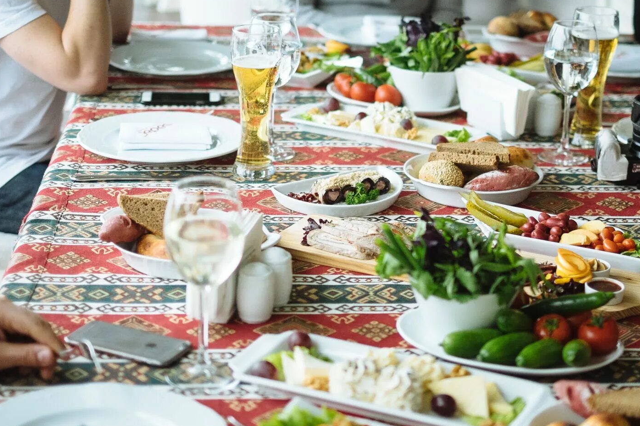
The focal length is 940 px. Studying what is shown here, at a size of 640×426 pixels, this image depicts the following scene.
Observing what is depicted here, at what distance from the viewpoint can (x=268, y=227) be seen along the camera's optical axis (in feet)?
4.80

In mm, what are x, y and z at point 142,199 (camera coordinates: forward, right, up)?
(1315, -248, 19)

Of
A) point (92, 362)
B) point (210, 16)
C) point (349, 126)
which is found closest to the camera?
point (92, 362)

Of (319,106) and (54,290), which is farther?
(319,106)

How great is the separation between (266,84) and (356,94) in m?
0.46

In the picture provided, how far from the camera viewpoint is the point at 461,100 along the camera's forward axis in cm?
201

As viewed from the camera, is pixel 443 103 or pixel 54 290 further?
pixel 443 103

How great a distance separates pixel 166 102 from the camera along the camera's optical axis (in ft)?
6.79

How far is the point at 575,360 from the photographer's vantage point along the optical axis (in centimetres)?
105

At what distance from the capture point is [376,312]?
4.01ft

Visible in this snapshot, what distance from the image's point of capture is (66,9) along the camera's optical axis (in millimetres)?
2414

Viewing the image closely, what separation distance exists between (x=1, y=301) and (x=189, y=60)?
1441mm

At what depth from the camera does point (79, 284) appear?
126cm

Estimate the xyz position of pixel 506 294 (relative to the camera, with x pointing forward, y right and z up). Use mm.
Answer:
(1069, 212, -93)

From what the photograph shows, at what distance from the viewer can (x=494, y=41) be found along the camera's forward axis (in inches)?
97.6

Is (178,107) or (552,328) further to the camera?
(178,107)

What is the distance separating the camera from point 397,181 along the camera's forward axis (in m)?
1.61

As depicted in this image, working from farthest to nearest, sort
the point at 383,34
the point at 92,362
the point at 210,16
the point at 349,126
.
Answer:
the point at 210,16 > the point at 383,34 > the point at 349,126 > the point at 92,362

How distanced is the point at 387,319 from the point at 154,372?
311mm

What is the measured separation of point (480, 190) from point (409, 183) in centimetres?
16

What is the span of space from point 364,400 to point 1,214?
1342mm

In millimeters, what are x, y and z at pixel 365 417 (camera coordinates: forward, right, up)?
(969, 47, -211)

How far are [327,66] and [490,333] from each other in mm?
1320
